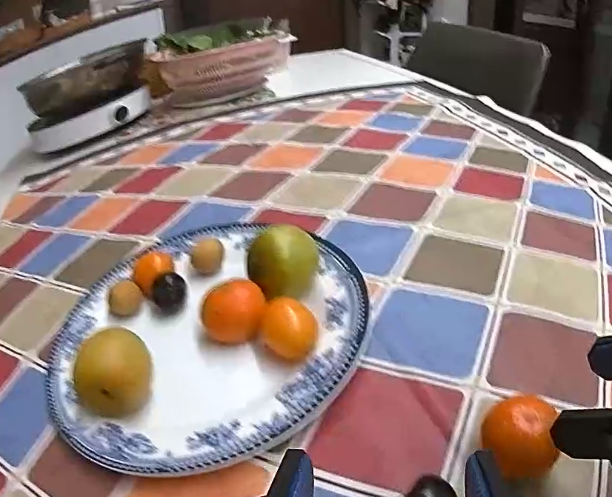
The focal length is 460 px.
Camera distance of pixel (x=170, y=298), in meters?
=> 0.301 meters
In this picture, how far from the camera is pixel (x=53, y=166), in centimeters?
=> 69.5 centimeters
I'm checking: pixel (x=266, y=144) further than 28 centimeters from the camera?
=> yes
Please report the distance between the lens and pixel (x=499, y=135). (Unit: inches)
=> 22.0 inches
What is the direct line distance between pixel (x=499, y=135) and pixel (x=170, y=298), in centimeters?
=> 46.7 centimeters
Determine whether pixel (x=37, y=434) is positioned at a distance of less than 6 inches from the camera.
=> no
